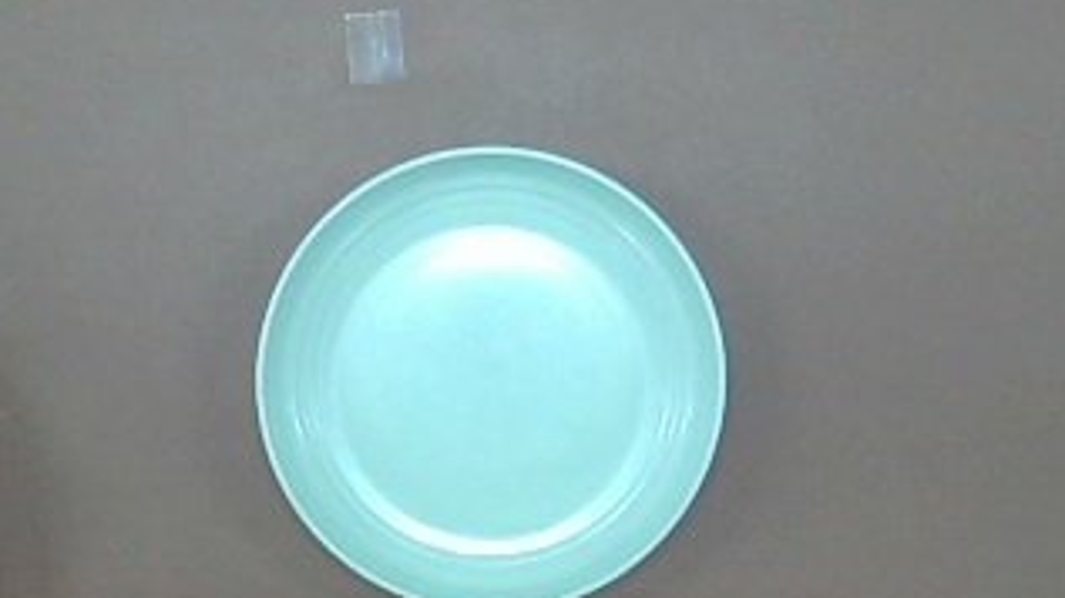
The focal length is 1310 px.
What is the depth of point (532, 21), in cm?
55.7
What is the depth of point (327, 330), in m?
0.567
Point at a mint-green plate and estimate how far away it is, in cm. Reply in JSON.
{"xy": [492, 367], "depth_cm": 57.0}
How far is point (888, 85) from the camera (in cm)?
55.6
